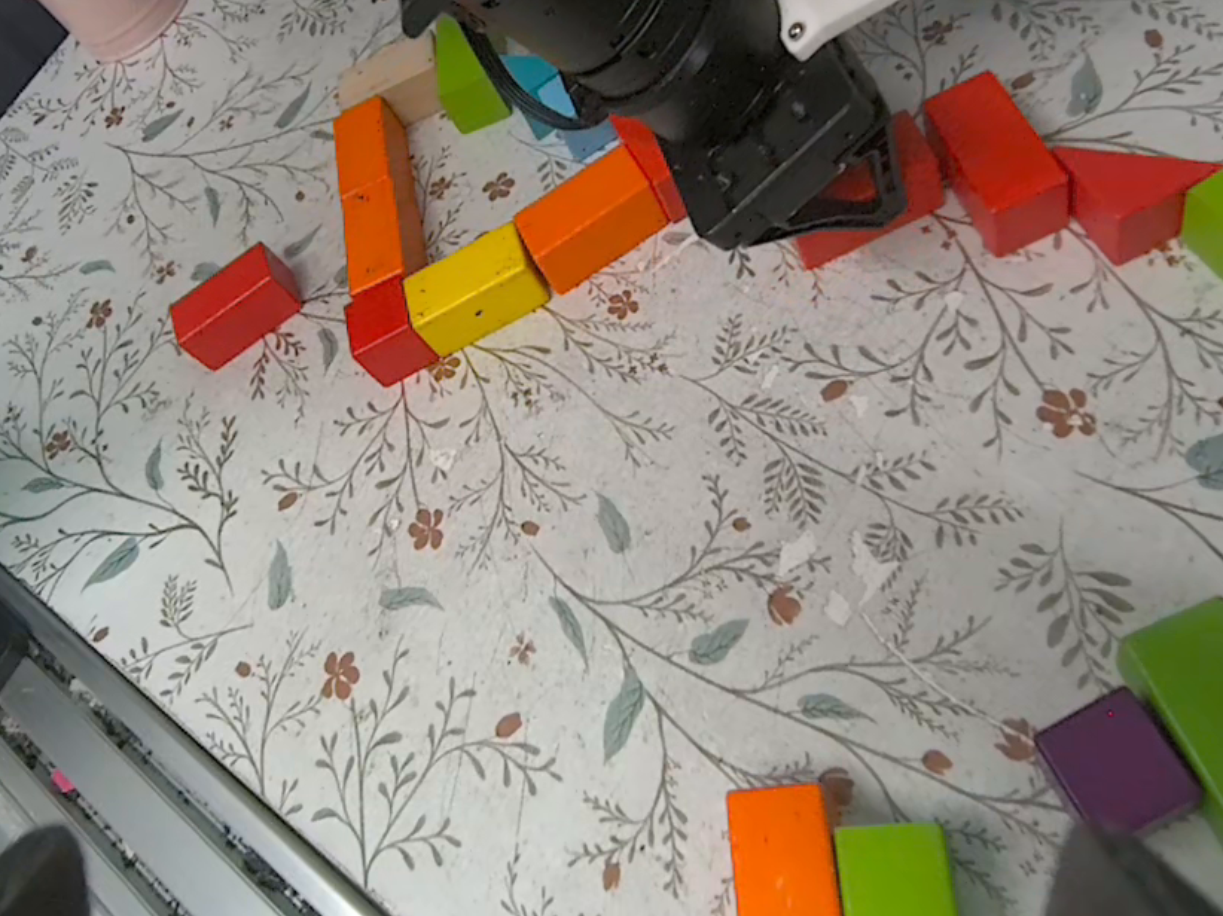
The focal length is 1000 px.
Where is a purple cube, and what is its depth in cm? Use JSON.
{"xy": [1116, 757], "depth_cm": 27.0}
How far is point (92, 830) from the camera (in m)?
0.417
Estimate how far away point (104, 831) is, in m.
0.418
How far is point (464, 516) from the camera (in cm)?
41.7
